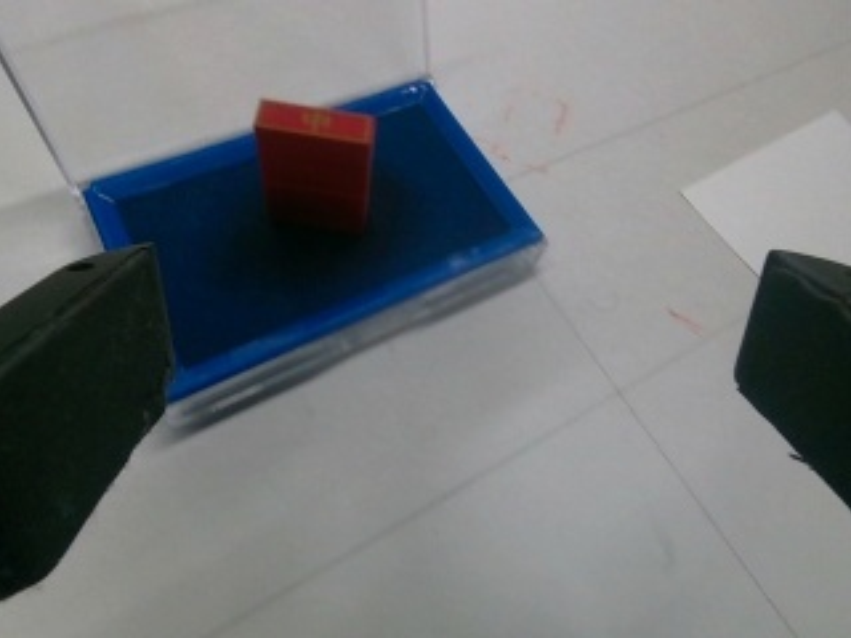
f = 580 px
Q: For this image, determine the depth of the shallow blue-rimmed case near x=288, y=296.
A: Close to 0.179 meters.
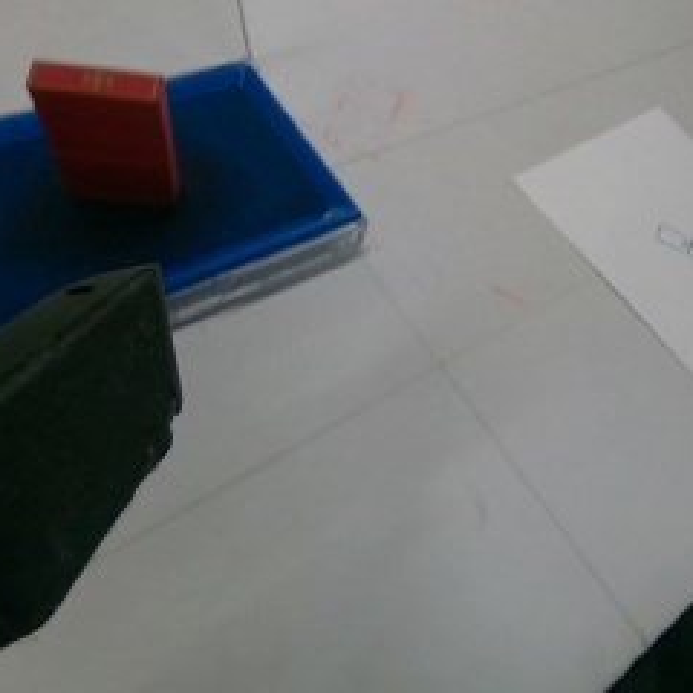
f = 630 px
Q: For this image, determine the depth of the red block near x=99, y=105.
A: Close to 0.166 meters.
